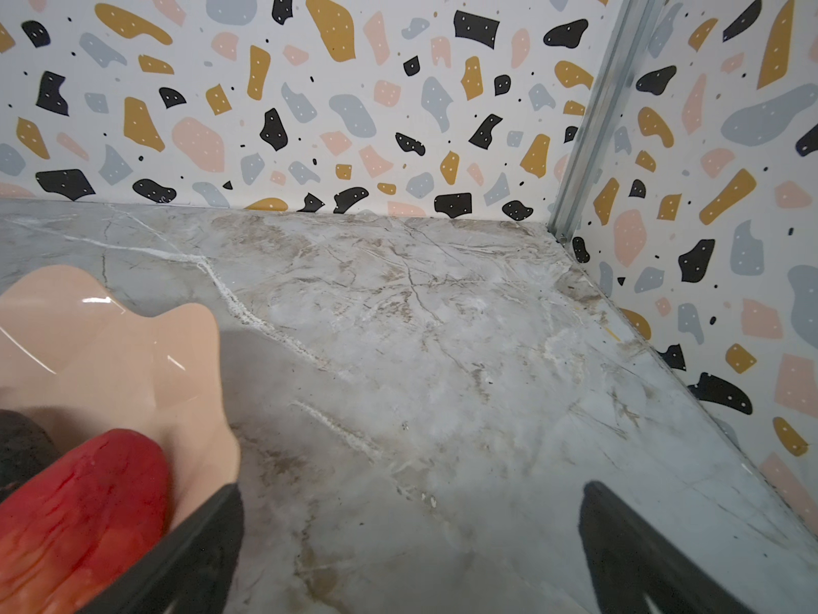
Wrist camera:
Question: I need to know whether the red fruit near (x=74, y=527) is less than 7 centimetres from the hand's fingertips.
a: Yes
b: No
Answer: b

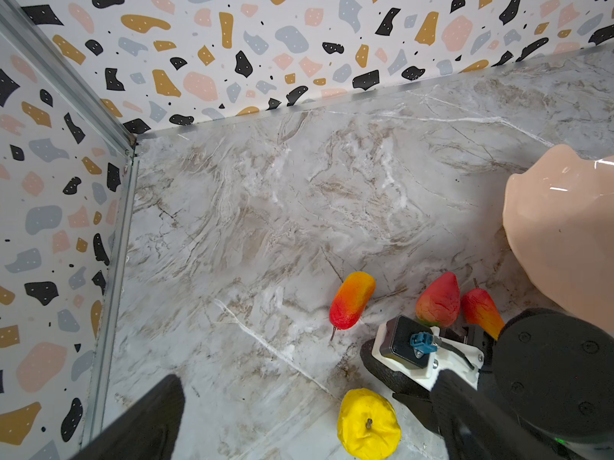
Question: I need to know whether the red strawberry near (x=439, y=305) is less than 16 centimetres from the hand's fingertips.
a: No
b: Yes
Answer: a

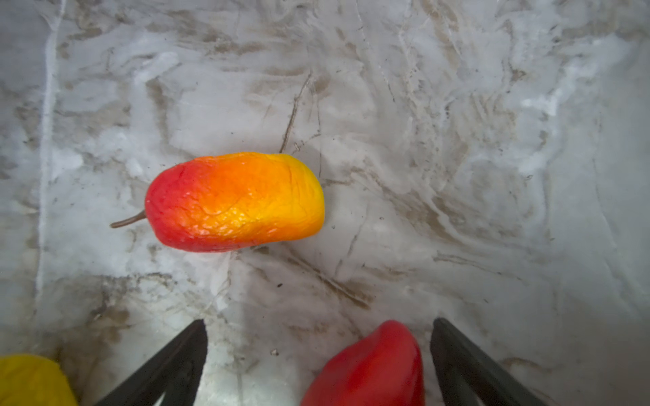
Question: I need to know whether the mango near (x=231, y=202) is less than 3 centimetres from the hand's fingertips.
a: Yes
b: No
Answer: b

